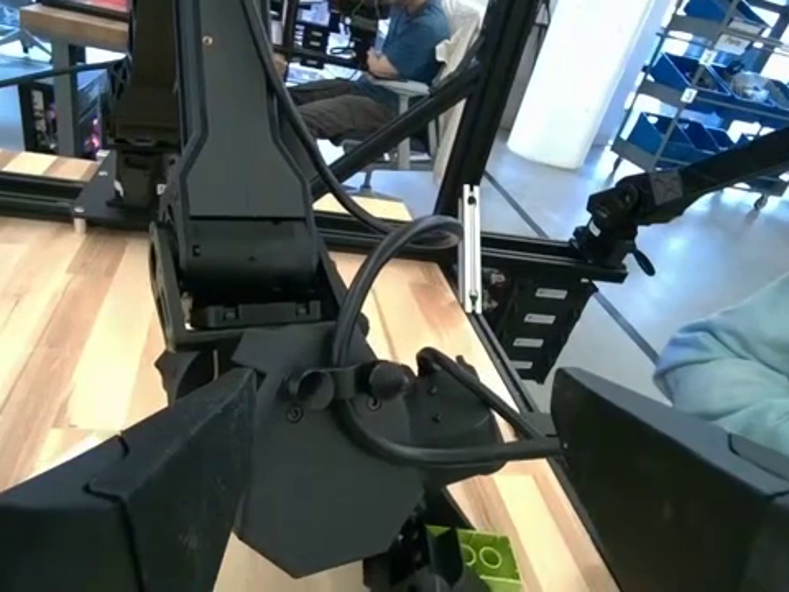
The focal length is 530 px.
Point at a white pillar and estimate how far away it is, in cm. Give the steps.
Location: (569, 74)
Endpoints: (537, 56), (614, 90)
Span in the image = sqrt((614 - 537)^2 + (90 - 56)^2) = 84 px
Physical span: about 62.7 cm
Distance = focal length * physical span / span in the image = 530 * 62.7 / 84 = 395.6 cm
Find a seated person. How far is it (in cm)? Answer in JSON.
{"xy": [401, 60], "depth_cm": 194.2}
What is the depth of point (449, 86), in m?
0.564
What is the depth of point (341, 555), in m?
0.168
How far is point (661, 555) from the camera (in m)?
0.075
